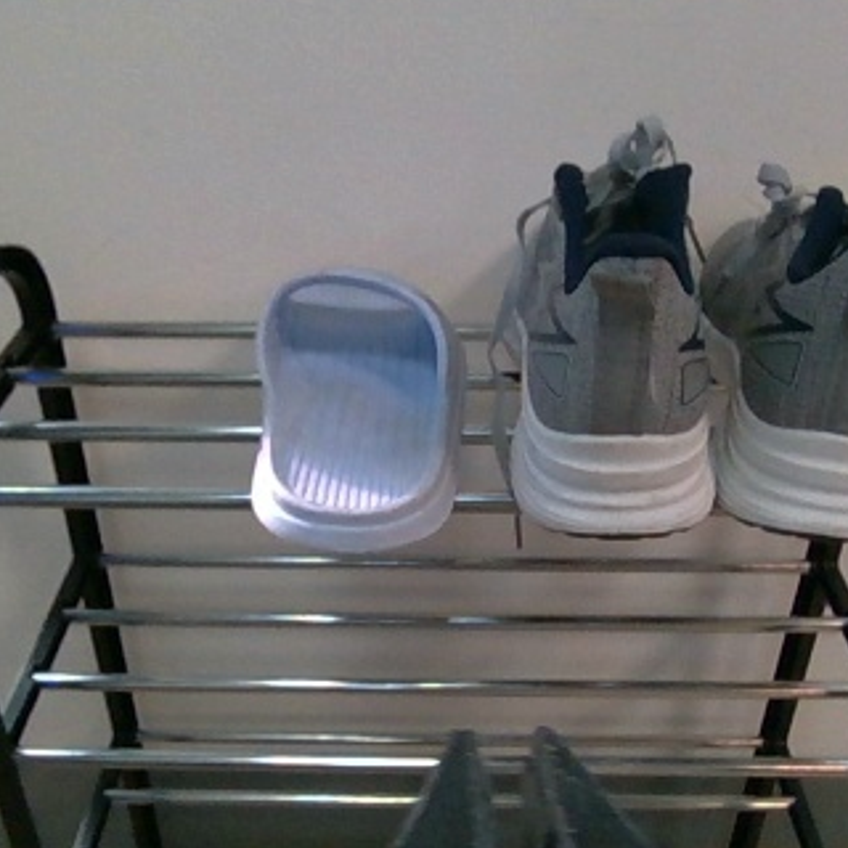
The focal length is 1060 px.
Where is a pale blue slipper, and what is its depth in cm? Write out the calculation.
Pixel: (359, 406)
Opposite edges: (263, 409), (462, 416)
Size in the image = sqrt((462 - 263)^2 + (416 - 409)^2) = 199 px
True size: about 8.8 cm
Distance from the camera = focal length * true size / size in the image = 1060 * 8.8 / 199 = 46.9 cm
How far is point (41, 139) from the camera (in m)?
0.557
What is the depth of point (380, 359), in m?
0.513
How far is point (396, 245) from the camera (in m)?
0.585
